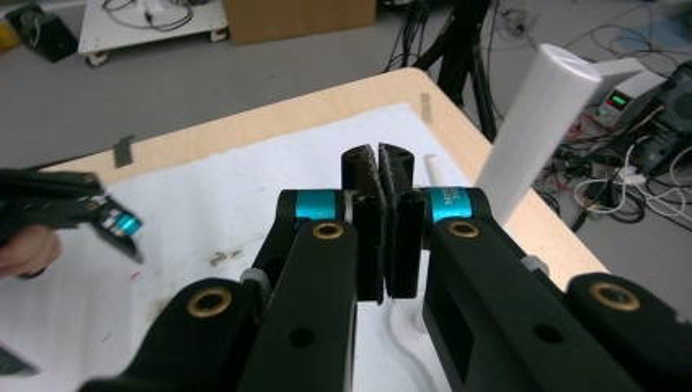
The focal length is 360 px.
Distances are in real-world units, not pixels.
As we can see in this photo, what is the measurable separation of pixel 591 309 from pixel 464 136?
0.44 metres

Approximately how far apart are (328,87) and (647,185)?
4.072 ft

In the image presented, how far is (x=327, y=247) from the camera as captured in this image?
7.1 cm

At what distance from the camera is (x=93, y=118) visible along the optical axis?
1470 millimetres

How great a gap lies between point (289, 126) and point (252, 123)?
0.178ft

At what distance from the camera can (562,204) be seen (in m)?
1.15

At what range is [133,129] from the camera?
56.19 inches

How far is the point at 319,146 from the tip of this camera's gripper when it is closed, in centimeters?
33.6

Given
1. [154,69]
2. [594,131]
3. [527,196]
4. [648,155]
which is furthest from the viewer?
[154,69]

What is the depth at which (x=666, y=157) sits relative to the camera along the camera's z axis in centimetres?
114.6

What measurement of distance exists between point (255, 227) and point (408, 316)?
17.7 centimetres

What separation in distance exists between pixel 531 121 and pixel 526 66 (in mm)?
1808

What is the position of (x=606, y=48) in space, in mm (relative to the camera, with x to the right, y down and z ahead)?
(1266, -716, 1710)

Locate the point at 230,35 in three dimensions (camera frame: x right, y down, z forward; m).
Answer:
(-0.554, -0.775, 1.707)

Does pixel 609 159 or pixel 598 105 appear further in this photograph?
pixel 598 105

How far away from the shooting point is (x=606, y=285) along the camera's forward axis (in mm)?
60

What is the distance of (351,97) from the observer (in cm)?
52.2

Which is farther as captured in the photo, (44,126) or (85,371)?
(44,126)

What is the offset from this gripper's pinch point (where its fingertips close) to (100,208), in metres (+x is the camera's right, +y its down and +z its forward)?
(-0.180, 0.002, 0.134)

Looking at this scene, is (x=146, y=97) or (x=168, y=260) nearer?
(x=168, y=260)

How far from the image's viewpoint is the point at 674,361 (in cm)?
4.7

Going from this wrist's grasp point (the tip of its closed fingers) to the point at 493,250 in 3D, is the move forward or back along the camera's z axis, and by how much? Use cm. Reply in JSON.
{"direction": "back", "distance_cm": 4.4}

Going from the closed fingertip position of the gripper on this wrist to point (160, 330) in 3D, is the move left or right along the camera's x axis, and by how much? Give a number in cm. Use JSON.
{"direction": "left", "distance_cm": 3.7}

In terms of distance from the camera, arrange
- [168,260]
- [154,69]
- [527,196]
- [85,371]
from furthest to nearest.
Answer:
[154,69] > [527,196] > [168,260] > [85,371]

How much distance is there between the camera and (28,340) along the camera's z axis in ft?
1.00

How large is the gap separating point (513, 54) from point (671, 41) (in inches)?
30.95

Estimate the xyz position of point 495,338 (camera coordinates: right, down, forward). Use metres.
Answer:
(0.022, 0.021, 0.052)
